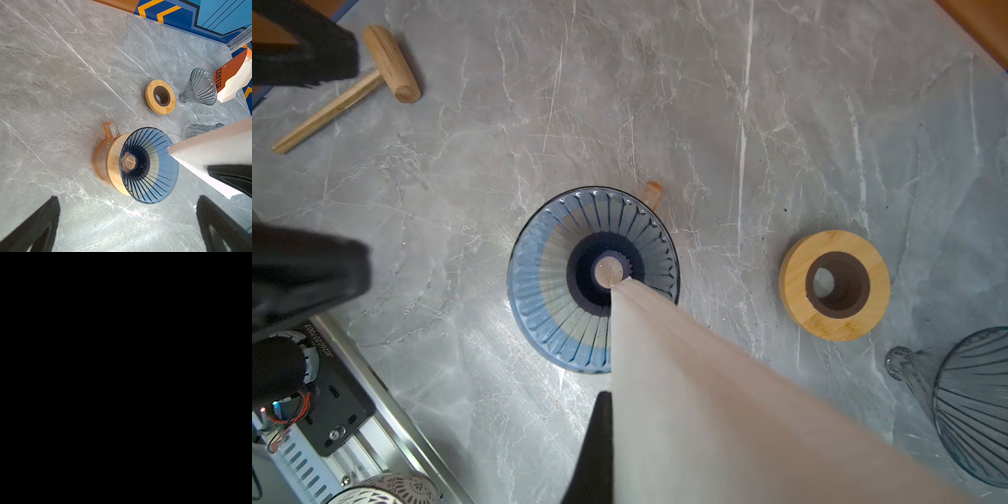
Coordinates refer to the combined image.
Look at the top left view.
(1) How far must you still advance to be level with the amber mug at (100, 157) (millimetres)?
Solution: 176 mm
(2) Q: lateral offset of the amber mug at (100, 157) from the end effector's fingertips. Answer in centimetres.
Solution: Left by 5.9 cm
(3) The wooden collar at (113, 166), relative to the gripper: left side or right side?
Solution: Left
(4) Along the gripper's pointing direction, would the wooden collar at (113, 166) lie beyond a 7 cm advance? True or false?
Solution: True
